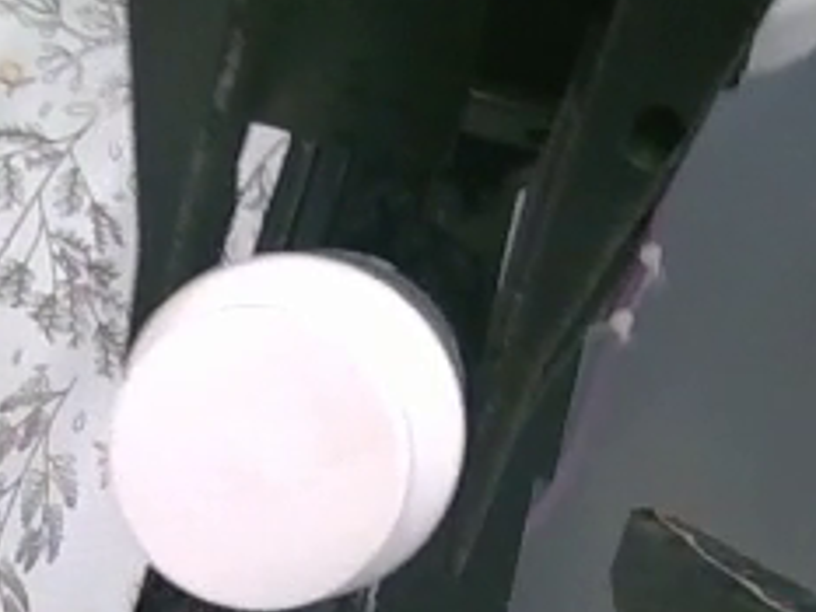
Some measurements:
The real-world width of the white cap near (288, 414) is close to 47 mm.
